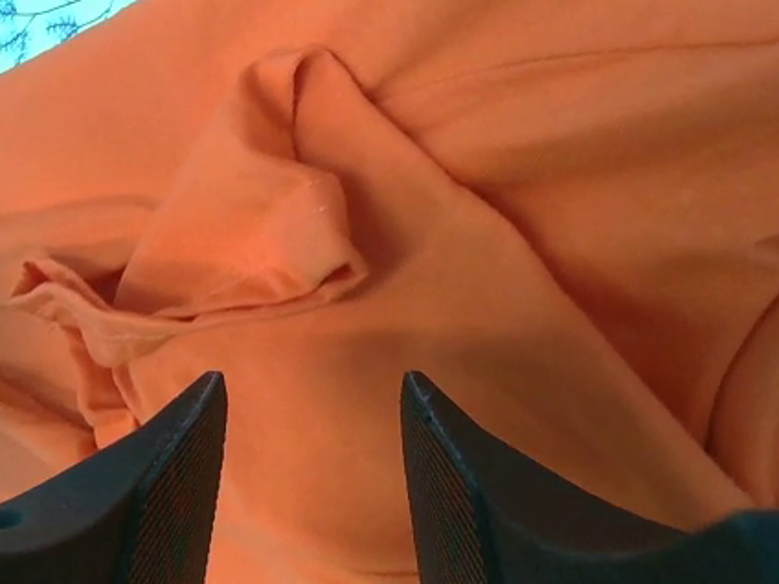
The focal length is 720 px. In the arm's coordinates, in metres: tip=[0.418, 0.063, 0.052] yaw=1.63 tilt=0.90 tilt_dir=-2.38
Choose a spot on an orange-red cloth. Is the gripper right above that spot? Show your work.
Orange-red cloth: at (531, 125)
Going straight down, the gripper lands at: (381, 357)
Gap right in the image ~ 0.035 m
Gap up in the image ~ 0.052 m
Image right, in the arm's axes = (cos(yaw), sin(yaw)) = (cos(1.63), sin(1.63)) = (-0.059, 0.998)
Image up, in the arm's axes = (-sin(yaw), cos(yaw)) = (-0.998, -0.059)
Move = gap right * image right + gap up * image up = 0.035 * (-0.059, 0.998) + 0.052 * (-0.998, -0.059) = (-0.054, 0.032) m
New position = tip + move = (0.418, 0.063) + (-0.054, 0.032) = (0.364, 0.095) m
Length of the move = sqrt((-0.054)**2 + 0.032**2) = 0.063 m
Lined up (within 0.02 m)? 0.063 >= 0.02, so no
